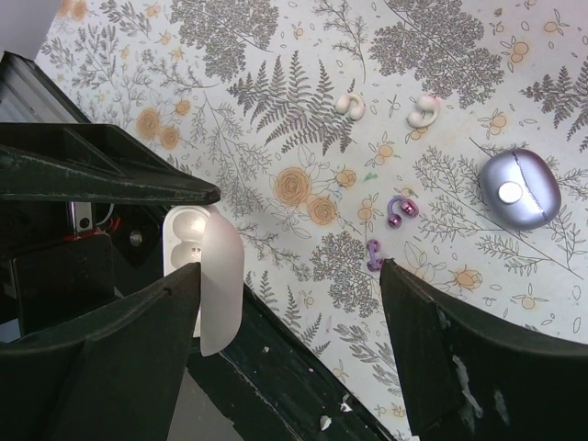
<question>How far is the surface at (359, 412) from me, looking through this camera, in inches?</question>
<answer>13.5 in</answer>
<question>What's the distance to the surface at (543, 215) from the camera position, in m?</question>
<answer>0.263 m</answer>
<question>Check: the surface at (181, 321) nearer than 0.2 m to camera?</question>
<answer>Yep</answer>
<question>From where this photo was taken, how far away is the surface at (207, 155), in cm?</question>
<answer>41.3 cm</answer>
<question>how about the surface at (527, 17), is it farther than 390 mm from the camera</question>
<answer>Nope</answer>
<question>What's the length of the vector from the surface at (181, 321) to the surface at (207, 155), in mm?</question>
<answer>317 mm</answer>
